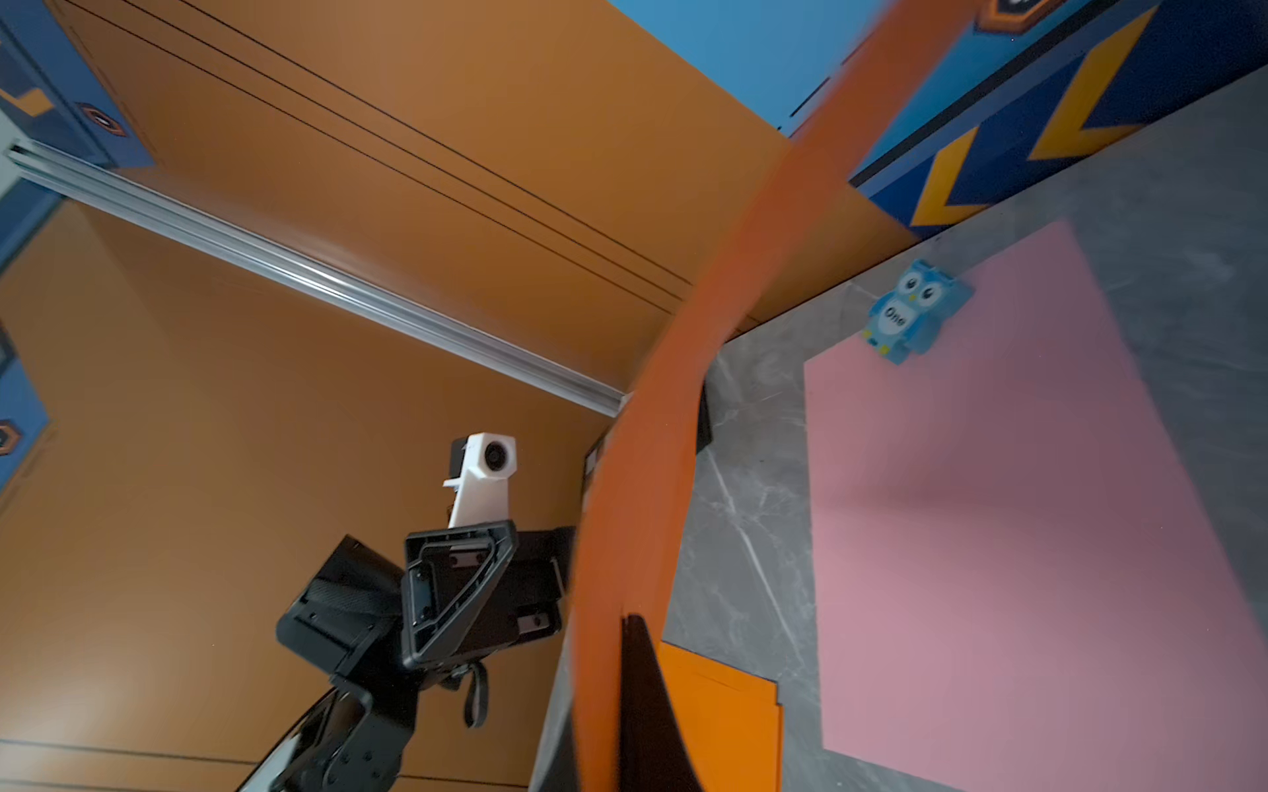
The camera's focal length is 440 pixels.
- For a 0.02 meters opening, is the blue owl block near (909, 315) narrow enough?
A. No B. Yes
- A
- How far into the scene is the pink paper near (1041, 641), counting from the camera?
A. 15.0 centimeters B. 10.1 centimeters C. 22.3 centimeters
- C
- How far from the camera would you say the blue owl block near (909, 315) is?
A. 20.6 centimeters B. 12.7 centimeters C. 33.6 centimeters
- C
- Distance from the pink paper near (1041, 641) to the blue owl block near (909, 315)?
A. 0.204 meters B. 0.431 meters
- A
